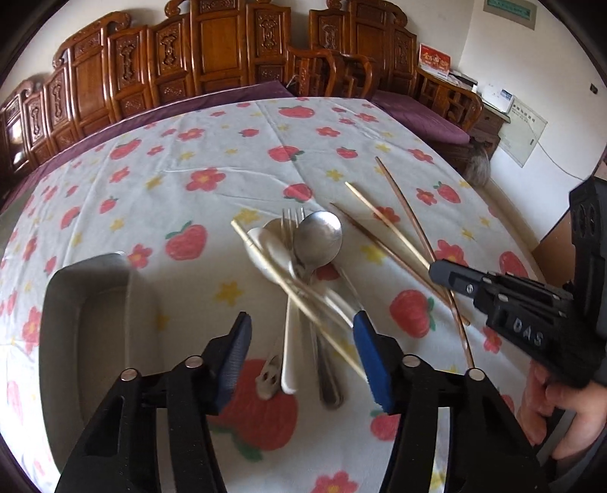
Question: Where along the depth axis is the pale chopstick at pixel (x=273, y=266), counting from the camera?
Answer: 181 mm.

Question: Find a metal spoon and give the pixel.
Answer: (x=317, y=243)

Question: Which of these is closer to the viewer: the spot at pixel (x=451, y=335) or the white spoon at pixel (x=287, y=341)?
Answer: The white spoon at pixel (x=287, y=341).

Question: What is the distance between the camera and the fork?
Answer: 206 mm.

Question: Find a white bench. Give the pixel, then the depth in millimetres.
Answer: I can't find the white bench in this picture.

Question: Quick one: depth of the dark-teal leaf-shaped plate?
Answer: I'd need a view that shows the dark-teal leaf-shaped plate, and this one doesn't.

